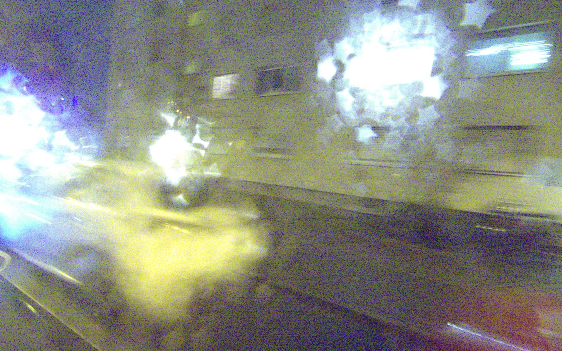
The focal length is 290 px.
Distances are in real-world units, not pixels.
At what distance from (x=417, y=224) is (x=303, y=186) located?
233 inches

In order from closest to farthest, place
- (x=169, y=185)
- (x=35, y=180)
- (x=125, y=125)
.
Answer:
(x=169, y=185) → (x=35, y=180) → (x=125, y=125)

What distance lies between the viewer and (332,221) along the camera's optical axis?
26.8ft

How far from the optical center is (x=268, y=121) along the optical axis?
43.7ft

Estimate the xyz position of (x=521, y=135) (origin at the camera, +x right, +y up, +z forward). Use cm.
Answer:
(683, 132, 827)

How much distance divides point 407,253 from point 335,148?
5.78 m

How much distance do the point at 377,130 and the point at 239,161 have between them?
6747 millimetres

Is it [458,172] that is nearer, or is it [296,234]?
[296,234]

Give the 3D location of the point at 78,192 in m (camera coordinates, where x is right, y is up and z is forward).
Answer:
(-2.18, -0.09, 3.09)

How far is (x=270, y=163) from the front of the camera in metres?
13.2

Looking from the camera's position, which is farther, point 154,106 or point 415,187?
point 154,106

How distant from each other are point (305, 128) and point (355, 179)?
3056 millimetres

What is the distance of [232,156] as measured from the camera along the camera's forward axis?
14567mm

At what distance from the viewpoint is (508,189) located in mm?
8261

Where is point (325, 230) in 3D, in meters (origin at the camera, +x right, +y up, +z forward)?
(1.14, -1.18, 7.52)

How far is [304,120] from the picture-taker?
40.1 ft

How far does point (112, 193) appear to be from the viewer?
2749 millimetres

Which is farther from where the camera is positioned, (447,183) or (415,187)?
(415,187)

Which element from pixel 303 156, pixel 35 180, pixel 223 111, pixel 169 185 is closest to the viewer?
pixel 169 185

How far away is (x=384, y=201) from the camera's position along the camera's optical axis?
10276mm

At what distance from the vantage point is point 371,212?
1056cm

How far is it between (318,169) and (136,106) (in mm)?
14825

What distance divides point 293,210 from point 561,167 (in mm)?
7347
